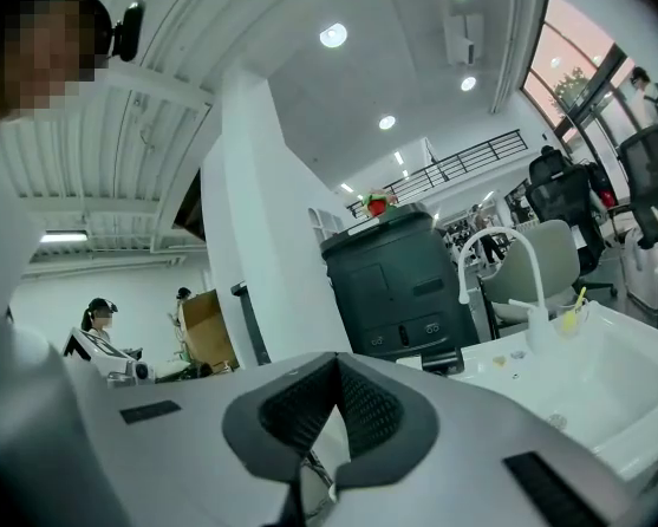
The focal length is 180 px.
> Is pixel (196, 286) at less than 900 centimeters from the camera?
yep
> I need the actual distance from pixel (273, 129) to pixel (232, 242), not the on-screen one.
Close to 85 centimeters.
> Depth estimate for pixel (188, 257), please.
It's about 362 centimeters away.
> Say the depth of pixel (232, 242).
The camera is 129 centimeters from pixel (232, 242).
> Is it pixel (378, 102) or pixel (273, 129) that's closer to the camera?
Pixel (273, 129) is nearer the lens.
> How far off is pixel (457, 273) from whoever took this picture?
Its depth is about 64 centimeters.
